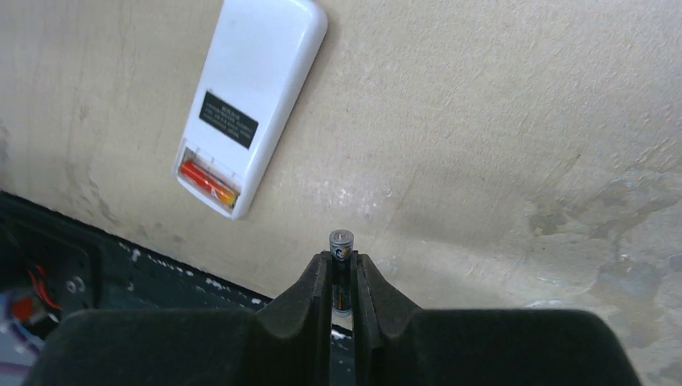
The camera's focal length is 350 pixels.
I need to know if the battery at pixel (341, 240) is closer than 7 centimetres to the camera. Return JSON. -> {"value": false}
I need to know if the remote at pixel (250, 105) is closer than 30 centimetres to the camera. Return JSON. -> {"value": true}
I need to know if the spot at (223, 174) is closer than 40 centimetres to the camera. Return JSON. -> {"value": true}
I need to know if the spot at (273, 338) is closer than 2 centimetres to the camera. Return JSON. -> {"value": false}
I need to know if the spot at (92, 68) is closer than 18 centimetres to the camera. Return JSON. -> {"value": false}
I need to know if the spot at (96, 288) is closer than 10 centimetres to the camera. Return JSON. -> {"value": false}
